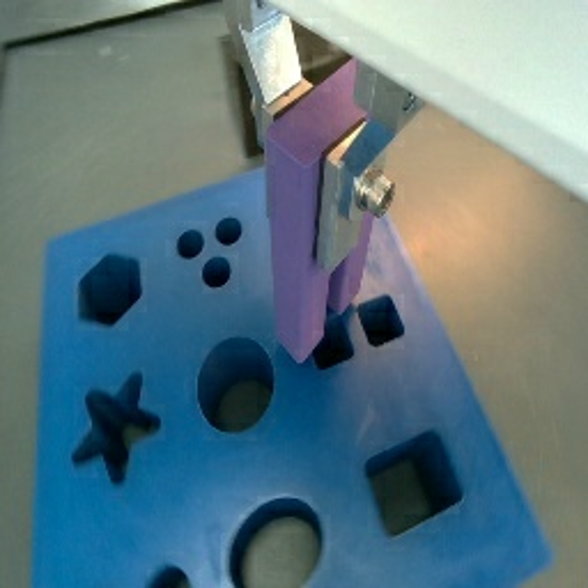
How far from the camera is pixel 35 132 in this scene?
0.37 meters

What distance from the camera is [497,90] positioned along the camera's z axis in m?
0.06

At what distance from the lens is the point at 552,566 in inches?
7.99

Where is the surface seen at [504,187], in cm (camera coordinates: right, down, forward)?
(19.6, -7.4, 32.2)

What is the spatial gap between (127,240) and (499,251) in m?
0.29

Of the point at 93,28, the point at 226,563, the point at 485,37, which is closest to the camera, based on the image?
the point at 485,37

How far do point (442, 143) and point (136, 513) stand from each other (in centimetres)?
34.1

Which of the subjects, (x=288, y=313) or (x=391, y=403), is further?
(x=391, y=403)

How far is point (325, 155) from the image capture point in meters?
0.12

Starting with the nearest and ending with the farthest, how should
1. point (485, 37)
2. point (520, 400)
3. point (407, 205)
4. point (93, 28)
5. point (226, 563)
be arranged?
1. point (485, 37)
2. point (226, 563)
3. point (520, 400)
4. point (407, 205)
5. point (93, 28)

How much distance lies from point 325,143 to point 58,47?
0.47 metres

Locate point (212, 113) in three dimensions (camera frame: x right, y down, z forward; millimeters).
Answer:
(-78, -143, 373)

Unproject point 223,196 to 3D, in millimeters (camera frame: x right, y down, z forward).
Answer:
(-45, -54, 257)

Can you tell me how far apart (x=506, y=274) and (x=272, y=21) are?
0.25 metres

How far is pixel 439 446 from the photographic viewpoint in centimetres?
18.7

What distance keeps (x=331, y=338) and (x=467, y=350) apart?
0.11m

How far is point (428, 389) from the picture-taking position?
0.20 meters

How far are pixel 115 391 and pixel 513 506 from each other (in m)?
0.21

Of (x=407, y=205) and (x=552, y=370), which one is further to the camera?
(x=407, y=205)

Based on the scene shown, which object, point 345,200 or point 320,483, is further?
point 320,483

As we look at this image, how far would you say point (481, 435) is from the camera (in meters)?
0.18

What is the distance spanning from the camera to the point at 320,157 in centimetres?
11.9

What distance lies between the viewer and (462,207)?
0.31 metres
